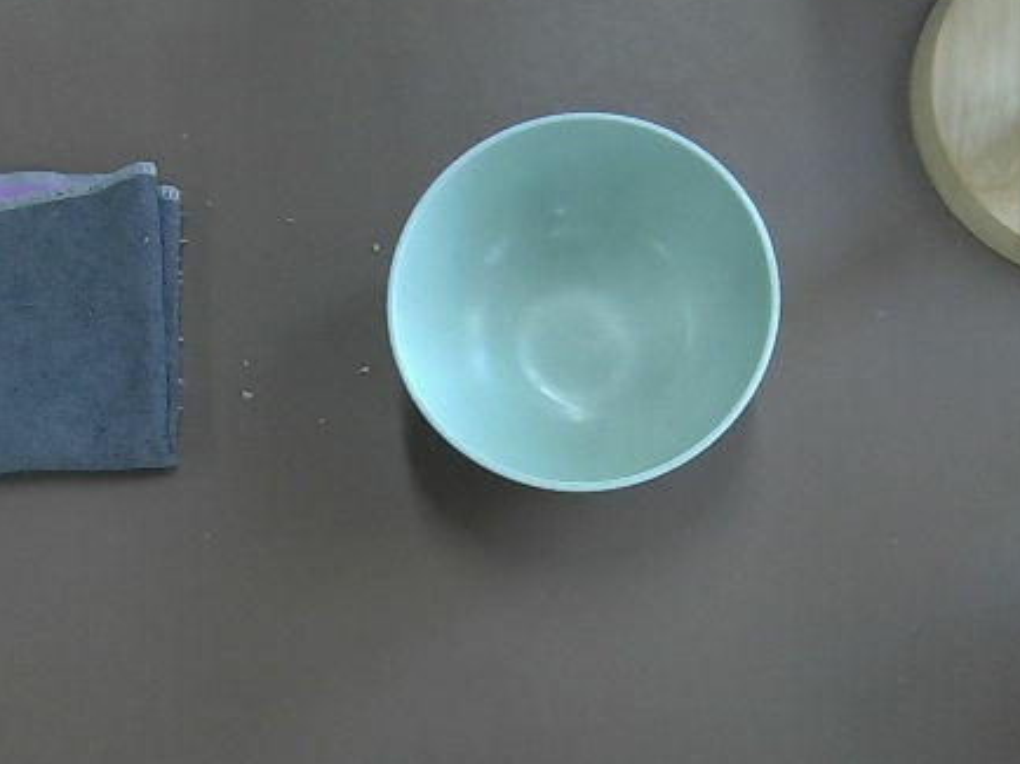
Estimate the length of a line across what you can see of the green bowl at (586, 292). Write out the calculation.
Actual size ≈ 13.4 cm
Edges: (388, 302), (779, 302)
Size in the image = 779 − 388 = 391 px
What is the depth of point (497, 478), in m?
0.43
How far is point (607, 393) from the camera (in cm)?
41.6
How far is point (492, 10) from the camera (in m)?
0.45
